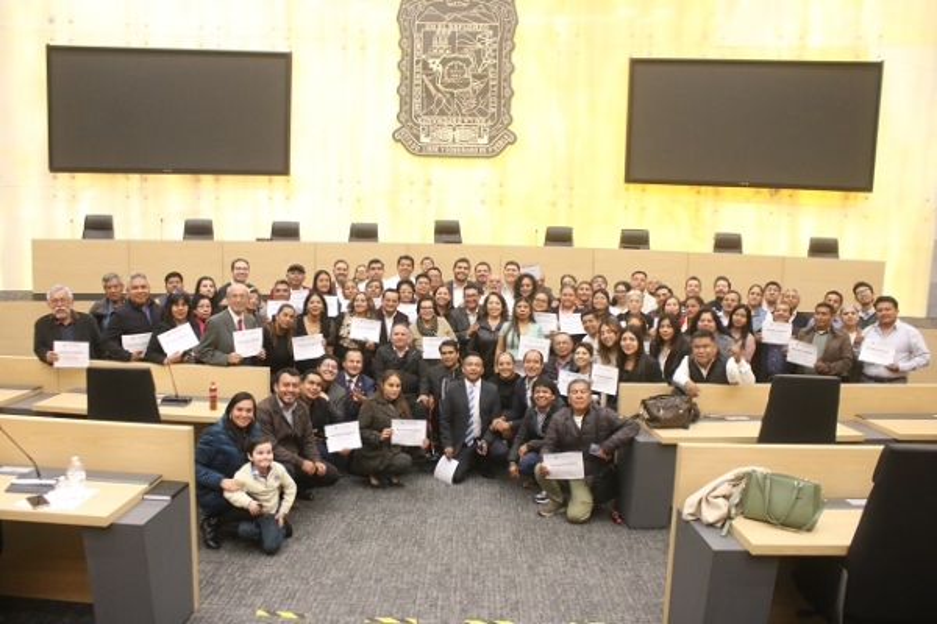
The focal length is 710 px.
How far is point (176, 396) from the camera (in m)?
5.633
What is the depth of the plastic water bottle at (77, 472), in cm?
364.5
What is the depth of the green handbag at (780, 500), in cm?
339.3
